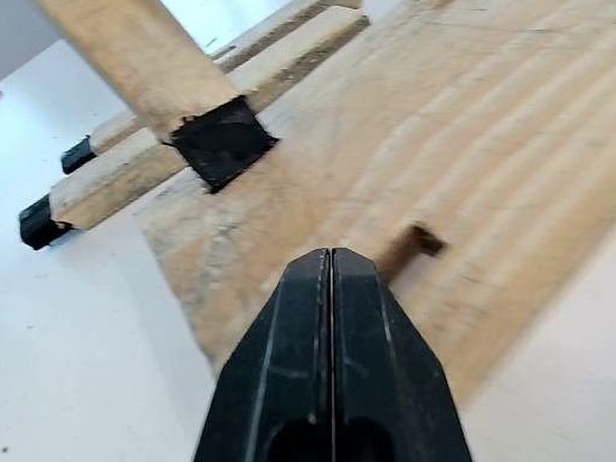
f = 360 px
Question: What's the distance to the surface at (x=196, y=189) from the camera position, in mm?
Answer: About 176 millimetres from the camera.

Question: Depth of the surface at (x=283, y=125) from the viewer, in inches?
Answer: 7.1 inches.

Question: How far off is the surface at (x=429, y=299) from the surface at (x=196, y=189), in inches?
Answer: About 4.9 inches.

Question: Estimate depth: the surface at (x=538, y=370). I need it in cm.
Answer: I'd estimate 8.9 centimetres.

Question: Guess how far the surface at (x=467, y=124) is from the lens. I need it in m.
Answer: About 0.127 metres.

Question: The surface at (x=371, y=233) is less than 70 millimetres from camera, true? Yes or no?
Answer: No

